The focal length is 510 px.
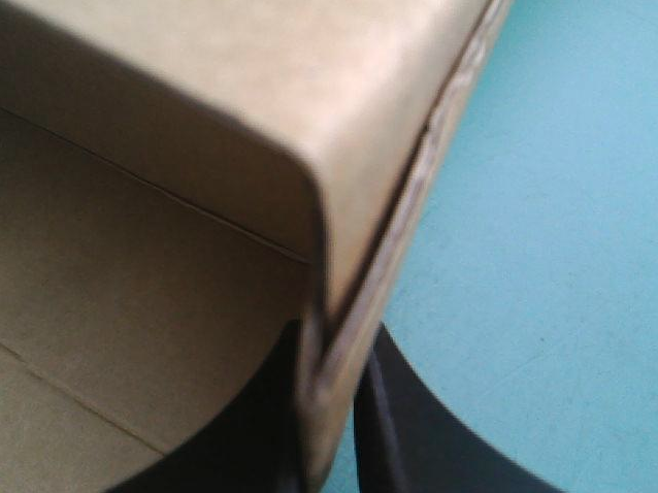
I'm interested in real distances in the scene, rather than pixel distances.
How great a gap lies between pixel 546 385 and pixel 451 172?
0.12m

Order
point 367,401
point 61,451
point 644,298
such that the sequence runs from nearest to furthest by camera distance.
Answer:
point 367,401
point 61,451
point 644,298

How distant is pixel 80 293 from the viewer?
0.730ft

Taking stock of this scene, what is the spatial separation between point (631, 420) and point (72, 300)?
0.25 m

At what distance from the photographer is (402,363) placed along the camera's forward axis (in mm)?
99

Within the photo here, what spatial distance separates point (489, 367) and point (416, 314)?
0.128 feet

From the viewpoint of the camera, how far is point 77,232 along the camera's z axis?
0.23 meters

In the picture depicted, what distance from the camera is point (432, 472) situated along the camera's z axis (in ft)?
0.21

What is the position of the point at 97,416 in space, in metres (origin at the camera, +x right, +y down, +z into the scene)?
(-0.092, 0.067, 0.207)

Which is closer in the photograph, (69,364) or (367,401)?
(367,401)

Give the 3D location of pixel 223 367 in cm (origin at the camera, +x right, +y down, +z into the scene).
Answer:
(-4.4, 5.0, 21.4)

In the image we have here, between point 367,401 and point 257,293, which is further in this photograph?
point 257,293

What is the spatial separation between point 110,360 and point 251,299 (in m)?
0.06

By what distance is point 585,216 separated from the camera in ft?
0.89

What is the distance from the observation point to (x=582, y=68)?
318mm

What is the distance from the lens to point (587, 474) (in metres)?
0.21

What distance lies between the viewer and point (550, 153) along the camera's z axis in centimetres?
28.7

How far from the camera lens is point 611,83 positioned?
31.4 centimetres

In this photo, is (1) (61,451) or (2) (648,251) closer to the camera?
(1) (61,451)

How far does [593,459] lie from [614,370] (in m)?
0.04

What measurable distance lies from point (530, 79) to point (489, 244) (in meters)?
0.12

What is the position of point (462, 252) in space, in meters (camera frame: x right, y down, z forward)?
(0.067, 0.003, 0.256)

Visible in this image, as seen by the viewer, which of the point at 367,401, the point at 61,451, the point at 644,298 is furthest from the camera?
the point at 644,298
